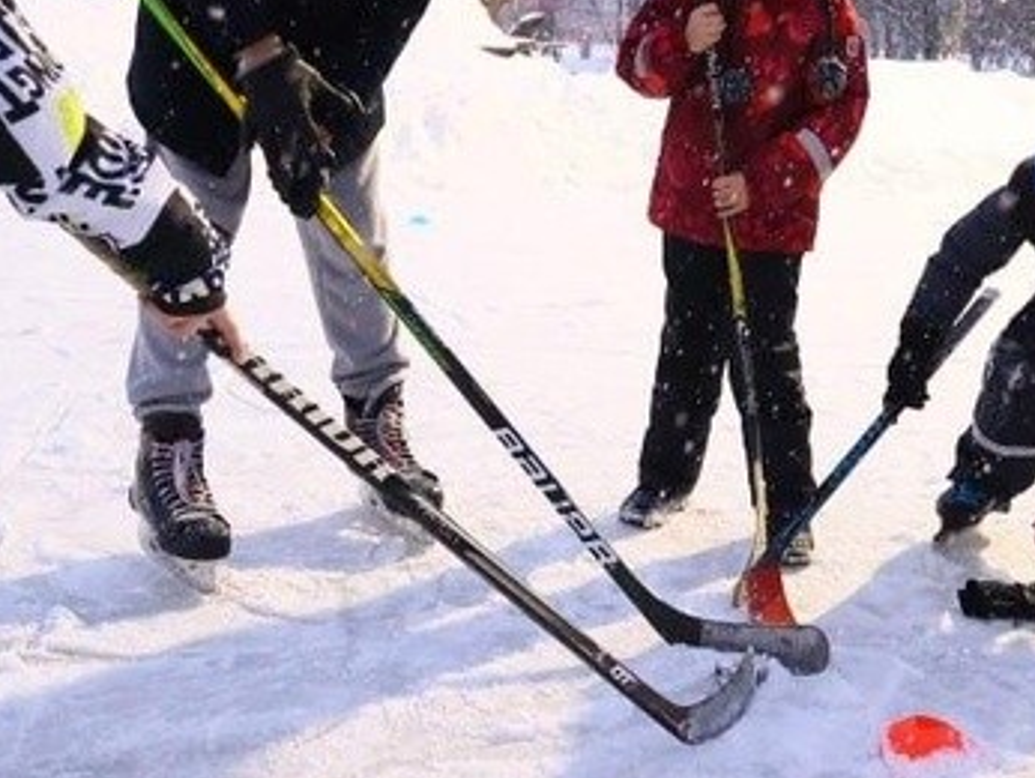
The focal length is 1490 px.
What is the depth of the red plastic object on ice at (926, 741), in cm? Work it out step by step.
Edge pixels: (882, 746), (964, 731)
Actual size ≈ 16.6 cm
Size in pixels = √((964 − 882)² + (746 − 731)²) = 83 px
Depth = focal length × actual size / size in pixels = 1490 × 16.6 / 83 = 298.0 cm
